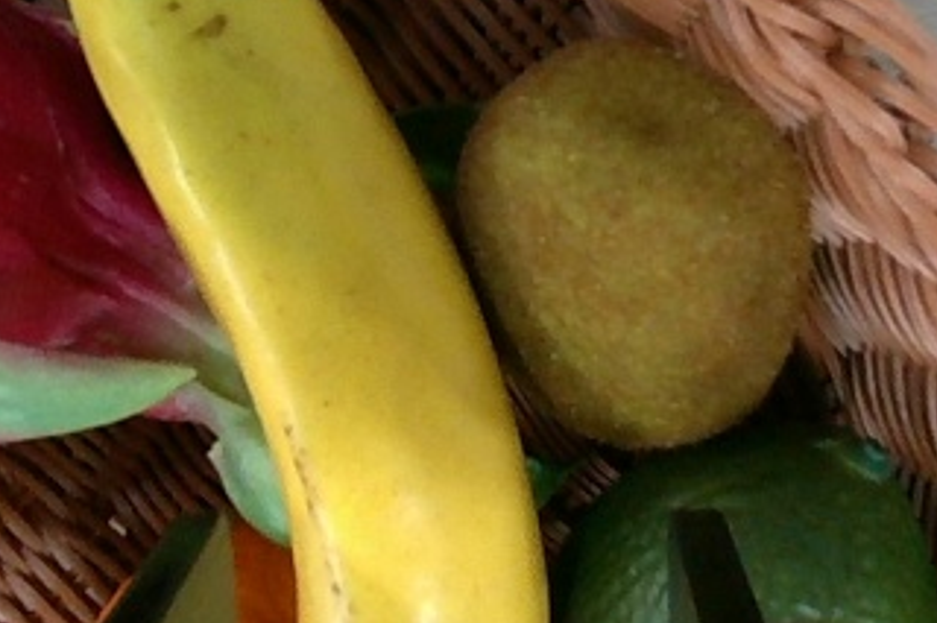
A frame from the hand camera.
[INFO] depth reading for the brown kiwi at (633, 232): 156 millimetres
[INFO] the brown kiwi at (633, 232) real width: 51 millimetres
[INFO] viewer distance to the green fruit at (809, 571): 161 millimetres
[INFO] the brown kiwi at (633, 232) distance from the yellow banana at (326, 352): 45 millimetres
